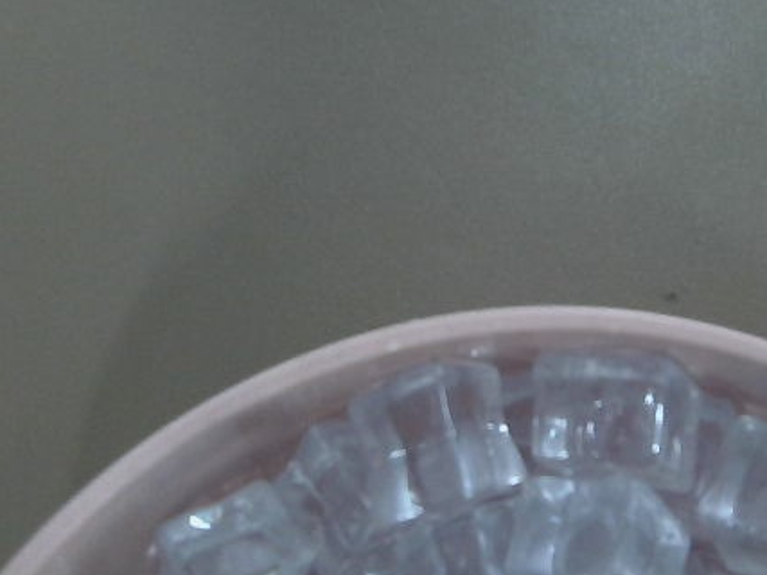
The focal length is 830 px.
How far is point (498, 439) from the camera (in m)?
0.15
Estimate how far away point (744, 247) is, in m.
0.23
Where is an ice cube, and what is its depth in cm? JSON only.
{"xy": [613, 406], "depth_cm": 14.7}
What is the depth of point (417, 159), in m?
0.23
